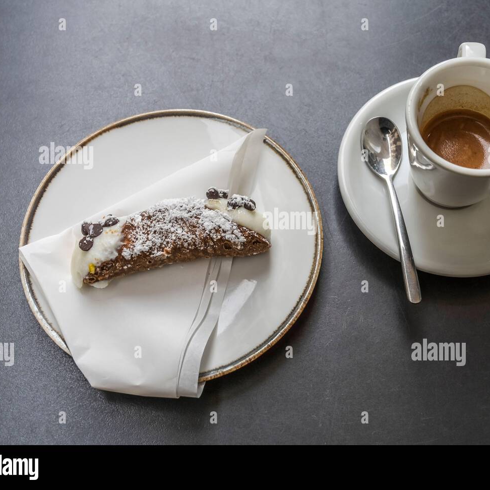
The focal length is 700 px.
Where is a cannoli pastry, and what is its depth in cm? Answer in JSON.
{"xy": [169, 236], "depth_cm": 38.6}
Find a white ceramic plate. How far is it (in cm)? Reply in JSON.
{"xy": [159, 159], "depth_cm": 40.8}
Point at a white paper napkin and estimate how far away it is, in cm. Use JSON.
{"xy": [133, 303], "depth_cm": 39.2}
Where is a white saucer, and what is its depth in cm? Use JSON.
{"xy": [462, 228], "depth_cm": 39.7}
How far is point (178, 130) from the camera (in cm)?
40.8
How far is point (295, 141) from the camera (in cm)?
43.6
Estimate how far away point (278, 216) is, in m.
0.40
